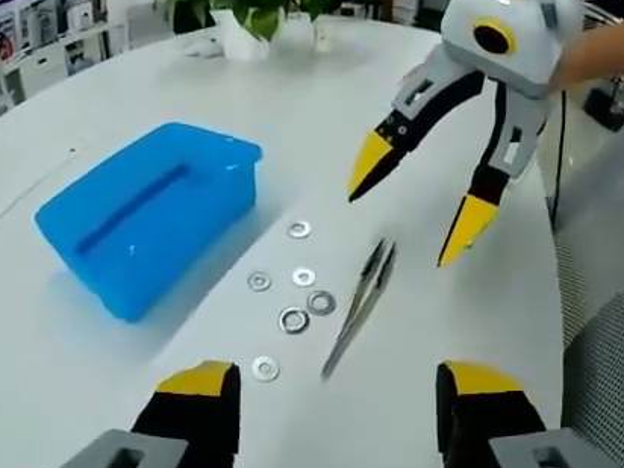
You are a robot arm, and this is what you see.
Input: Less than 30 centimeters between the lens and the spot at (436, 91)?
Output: Yes.
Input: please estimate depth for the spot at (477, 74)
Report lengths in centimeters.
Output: Around 17.8 centimeters.
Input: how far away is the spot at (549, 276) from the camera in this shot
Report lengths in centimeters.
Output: Around 22.9 centimeters.
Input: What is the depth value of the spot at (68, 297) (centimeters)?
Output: Around 19.6 centimeters.
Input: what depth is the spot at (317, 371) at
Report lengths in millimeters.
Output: Around 177 millimeters.
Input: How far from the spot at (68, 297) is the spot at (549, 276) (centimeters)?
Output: Around 40.5 centimeters.
